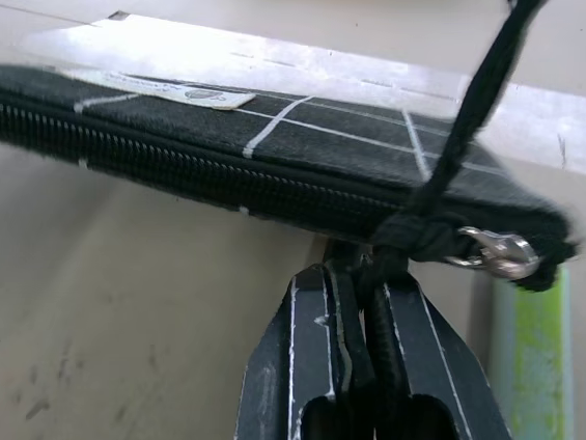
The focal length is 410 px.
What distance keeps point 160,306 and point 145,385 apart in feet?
0.09

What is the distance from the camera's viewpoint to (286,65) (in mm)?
224

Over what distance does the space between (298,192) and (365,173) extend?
0.01 meters

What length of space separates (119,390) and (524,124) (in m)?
0.20

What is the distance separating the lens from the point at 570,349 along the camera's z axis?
0.410 feet

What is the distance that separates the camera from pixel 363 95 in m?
0.21

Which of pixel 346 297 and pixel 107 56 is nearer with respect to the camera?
pixel 346 297

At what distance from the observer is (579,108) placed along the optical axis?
0.624 ft

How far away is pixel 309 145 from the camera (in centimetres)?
9.5

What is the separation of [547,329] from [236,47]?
0.677ft

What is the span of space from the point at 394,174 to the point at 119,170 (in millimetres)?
59

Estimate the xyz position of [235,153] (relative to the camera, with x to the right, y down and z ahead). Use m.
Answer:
(-0.012, -0.014, 0.084)

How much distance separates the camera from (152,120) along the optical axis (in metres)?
0.09

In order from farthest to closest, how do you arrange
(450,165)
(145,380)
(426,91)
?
(426,91)
(145,380)
(450,165)

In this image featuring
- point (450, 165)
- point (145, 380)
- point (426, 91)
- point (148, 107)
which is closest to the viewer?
point (450, 165)

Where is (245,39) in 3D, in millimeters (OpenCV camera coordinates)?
(-27, -104, 239)

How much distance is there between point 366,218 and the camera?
80 millimetres

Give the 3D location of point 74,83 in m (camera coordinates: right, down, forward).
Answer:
(-0.059, -0.037, 0.111)

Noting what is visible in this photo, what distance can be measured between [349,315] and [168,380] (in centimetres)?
8.9

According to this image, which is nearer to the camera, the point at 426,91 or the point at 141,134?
the point at 141,134

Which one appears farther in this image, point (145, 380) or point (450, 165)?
point (145, 380)

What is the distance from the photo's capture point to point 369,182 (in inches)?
3.16

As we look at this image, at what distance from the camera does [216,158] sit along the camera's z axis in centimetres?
8.4
